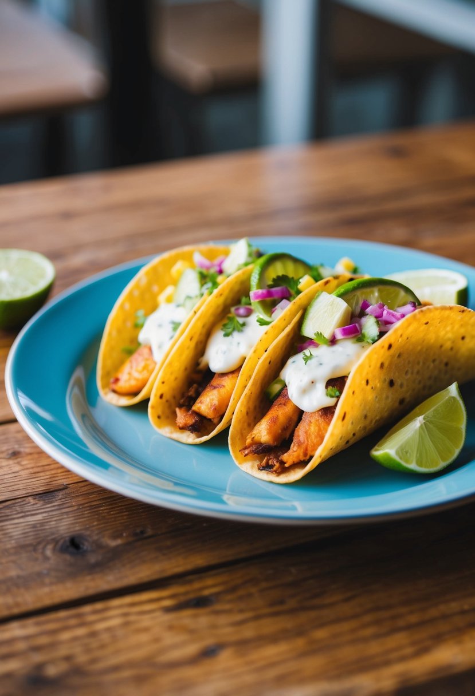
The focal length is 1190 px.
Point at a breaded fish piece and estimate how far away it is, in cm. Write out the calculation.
Location: (312, 429)
Endpoints: (290, 466), (344, 377)
Size in pixels = √((344 − 290)² + (466 − 377)²) = 104 px
Actual size ≈ 4.8 cm
Depth = focal length × actual size ÷ size in pixels = 1190 × 4.8 ÷ 104 = 54.9 cm
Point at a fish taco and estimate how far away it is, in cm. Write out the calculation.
Location: (232, 344)
Endpoints: (158, 430), (301, 260)
Size in pixels = √((301 − 158)² + (430 − 260)²) = 222 px
Actual size ≈ 11.1 cm
Depth = focal length × actual size ÷ size in pixels = 1190 × 11.1 ÷ 222 = 59.5 cm
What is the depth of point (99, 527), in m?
0.516
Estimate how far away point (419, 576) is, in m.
0.487
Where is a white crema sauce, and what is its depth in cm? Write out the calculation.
Location: (320, 372)
Endpoints: (289, 397), (364, 341)
Size in pixels = √((364 − 289)² + (397 − 341)²) = 94 px
Actual size ≈ 4.4 cm
Depth = focal length × actual size ÷ size in pixels = 1190 × 4.4 ÷ 94 = 55.7 cm
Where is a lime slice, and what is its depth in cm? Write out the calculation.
Location: (426, 435)
Endpoints: (387, 466), (464, 404)
Size in pixels = √((464 − 387)² + (466 − 404)²) = 99 px
Actual size ≈ 4.4 cm
Depth = focal length × actual size ÷ size in pixels = 1190 × 4.4 ÷ 99 = 52.9 cm
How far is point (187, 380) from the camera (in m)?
0.613
